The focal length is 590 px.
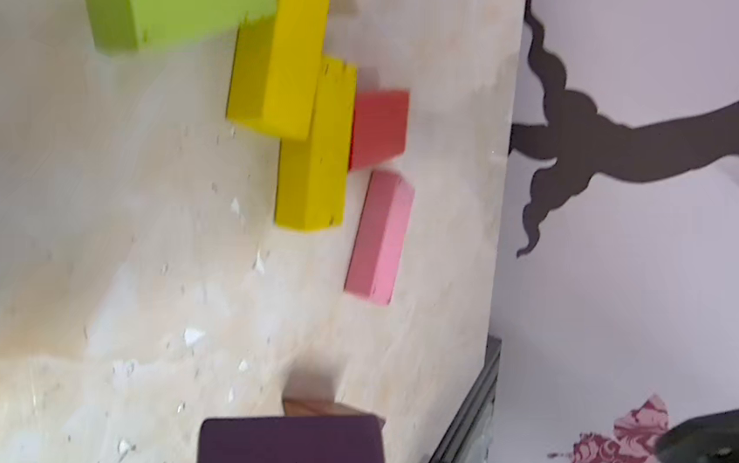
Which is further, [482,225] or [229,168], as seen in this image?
[482,225]

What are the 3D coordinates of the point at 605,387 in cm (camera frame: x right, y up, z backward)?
(26.1, -16.8, -70.6)

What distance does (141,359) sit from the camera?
16.4 centimetres

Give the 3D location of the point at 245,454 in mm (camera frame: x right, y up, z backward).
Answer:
(-20, -33, -88)

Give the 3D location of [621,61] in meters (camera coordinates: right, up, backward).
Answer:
(0.237, 0.152, -0.618)

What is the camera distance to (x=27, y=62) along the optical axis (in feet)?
0.39

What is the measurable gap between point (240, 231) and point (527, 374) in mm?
606

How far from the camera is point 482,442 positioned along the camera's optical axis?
71.4cm

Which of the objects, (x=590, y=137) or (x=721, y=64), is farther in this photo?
(x=590, y=137)

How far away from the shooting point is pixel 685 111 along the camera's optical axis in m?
0.61

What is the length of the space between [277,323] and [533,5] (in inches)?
19.87

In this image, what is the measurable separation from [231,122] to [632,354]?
2.019 feet

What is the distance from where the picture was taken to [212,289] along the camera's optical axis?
0.19 m

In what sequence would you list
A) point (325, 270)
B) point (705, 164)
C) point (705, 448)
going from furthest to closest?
point (705, 164), point (325, 270), point (705, 448)

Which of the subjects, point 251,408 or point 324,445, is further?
point 251,408

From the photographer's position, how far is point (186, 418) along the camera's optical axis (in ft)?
0.62

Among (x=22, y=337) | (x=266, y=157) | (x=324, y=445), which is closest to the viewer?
(x=324, y=445)

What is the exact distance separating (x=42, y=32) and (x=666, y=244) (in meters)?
0.64

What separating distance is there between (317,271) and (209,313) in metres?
0.08

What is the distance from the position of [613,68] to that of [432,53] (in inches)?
13.07

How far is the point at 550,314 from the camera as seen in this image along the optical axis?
2.331 feet

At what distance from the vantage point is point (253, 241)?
212 millimetres

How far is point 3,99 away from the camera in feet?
0.38
